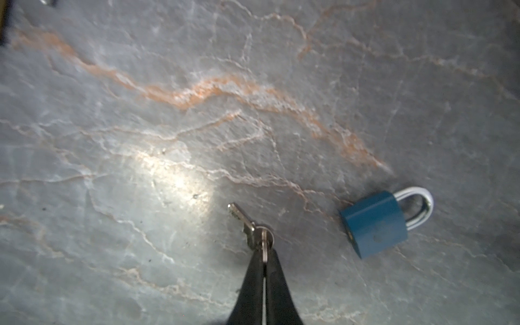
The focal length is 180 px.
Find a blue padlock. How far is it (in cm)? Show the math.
Pixel: (378, 227)
Opposite edges: (348, 235), (432, 198)
Apparent span = √((432 - 348)² + (235 - 198)²) = 92 px
Physical span ≈ 4.4 cm
Depth = focal length · physical span / apparent span = 180 · 4.4 / 92 = 8.6 cm
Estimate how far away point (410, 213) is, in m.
0.095
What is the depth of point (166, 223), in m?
0.094
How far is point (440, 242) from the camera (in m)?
0.099
